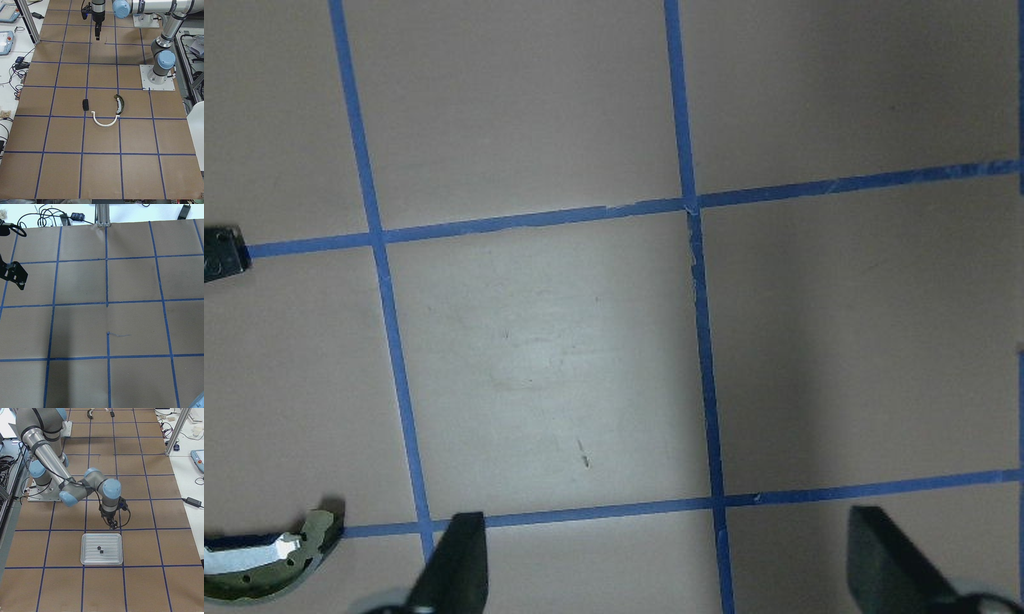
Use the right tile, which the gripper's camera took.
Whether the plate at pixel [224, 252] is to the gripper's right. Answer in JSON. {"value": false}
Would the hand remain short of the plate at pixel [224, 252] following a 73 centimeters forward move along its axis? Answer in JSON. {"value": false}
